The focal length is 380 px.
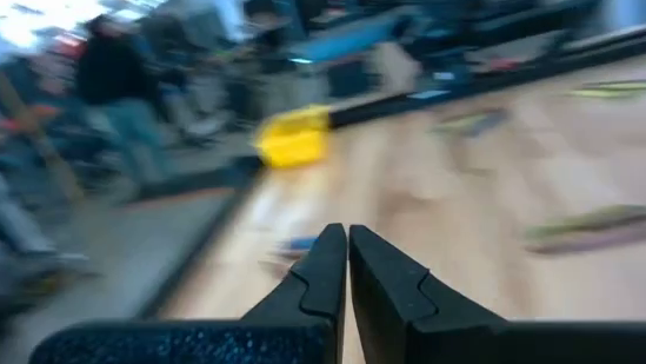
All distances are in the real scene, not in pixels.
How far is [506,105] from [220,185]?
2742 mm

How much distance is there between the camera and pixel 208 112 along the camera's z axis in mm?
4578

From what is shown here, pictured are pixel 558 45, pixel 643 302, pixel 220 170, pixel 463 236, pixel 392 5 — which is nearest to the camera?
pixel 643 302

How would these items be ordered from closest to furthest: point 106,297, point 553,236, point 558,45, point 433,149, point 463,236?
point 553,236 < point 463,236 < point 433,149 < point 558,45 < point 106,297

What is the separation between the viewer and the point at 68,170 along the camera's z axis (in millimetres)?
3784

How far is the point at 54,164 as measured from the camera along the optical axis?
3.711 metres

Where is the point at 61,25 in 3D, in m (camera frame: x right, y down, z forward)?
(-2.659, -1.593, 3.736)

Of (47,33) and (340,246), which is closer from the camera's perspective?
(340,246)

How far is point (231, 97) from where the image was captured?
14.791 feet

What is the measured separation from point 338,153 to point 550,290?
410mm

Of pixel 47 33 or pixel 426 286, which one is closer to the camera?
pixel 426 286

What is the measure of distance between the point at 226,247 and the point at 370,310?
436mm

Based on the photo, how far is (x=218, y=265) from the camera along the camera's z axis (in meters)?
0.461

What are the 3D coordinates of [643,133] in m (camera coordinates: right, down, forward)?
(0.351, -0.053, 0.422)

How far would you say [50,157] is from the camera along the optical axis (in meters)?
3.678

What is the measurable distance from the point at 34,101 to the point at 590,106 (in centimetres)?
440.0

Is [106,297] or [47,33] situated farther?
[47,33]

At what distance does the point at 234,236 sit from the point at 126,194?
363.8 centimetres

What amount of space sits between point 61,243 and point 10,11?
2342 millimetres

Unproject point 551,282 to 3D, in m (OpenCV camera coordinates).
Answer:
(0.172, 0.075, 0.291)

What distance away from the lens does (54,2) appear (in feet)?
12.048

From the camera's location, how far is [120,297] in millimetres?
2079

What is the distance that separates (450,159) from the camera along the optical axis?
50.8cm
